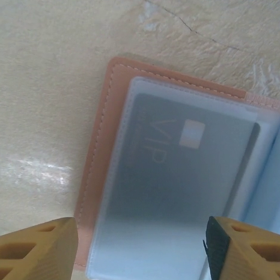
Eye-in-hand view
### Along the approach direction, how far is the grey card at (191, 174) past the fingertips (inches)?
Along where the gripper points, the separation between its tips and the grey card at (191, 174) is 0.7 inches.

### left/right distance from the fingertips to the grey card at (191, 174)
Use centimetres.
Centering the tool tip on the grey card at (191, 174) calls for a sideways translation of 2.1 centimetres to the right.

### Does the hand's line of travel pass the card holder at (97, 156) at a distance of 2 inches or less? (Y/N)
Y

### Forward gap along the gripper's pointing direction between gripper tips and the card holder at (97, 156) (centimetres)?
The remaining forward travel before the fingers are even with the card holder at (97, 156) is 2.5 centimetres.

